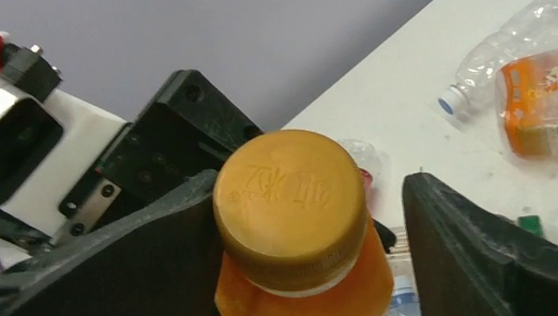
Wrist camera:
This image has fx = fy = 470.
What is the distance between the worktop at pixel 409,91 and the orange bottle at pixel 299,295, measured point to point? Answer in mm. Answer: 569mm
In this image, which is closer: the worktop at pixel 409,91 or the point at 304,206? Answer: The point at 304,206
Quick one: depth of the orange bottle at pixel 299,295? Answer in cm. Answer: 11.4cm
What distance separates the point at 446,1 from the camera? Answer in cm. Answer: 69.2cm
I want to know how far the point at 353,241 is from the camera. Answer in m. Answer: 0.104m
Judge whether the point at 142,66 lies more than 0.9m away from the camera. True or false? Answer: False
